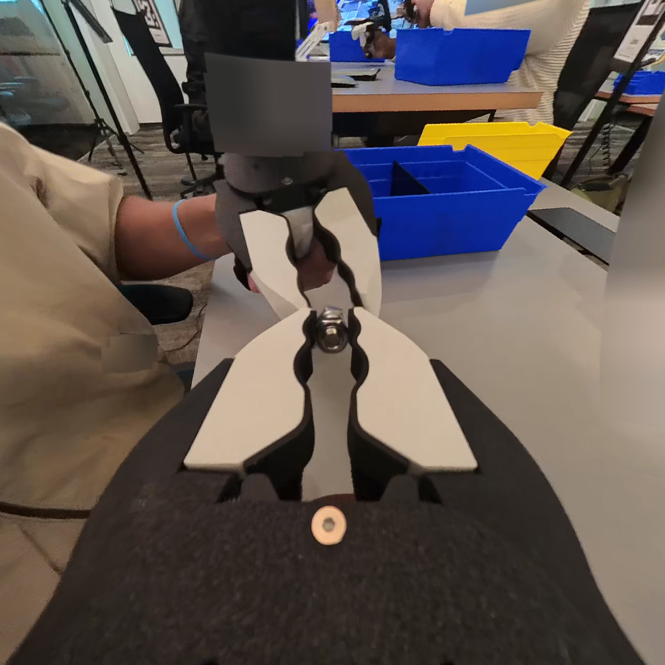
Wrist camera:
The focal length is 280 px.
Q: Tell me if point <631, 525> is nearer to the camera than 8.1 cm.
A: Nope
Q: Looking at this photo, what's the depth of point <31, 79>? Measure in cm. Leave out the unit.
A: 289.5
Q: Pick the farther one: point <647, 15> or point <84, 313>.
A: point <647, 15>
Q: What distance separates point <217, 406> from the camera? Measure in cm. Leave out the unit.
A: 7.7
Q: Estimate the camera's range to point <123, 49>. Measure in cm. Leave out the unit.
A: 338.3
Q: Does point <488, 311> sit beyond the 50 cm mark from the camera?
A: Nope
